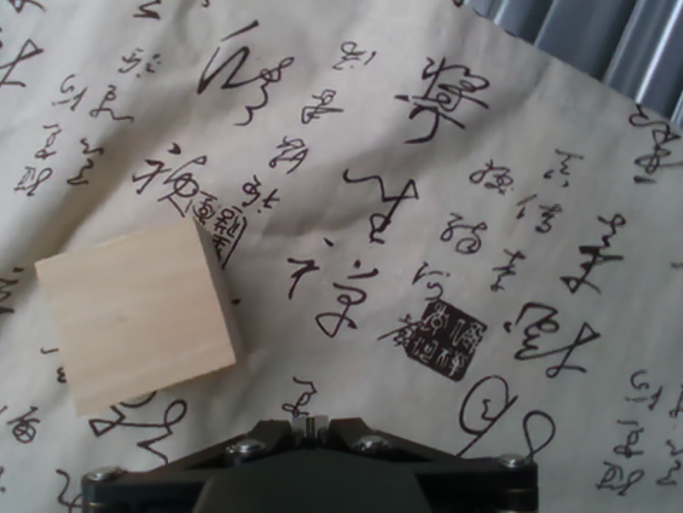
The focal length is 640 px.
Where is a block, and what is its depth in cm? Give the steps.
Position in the image: (133, 289)
Opposite edges: (119, 238), (162, 388)
Size in pixels = √((162 − 119)² + (388 − 238)²) = 156 px
Physical size ≈ 5.8 cm
Distance from the camera = focal length × physical size ÷ size in pixels = 640 × 5.8 ÷ 156 = 23.8 cm
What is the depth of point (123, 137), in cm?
29.3
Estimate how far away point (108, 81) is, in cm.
29.4
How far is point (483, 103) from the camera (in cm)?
30.0
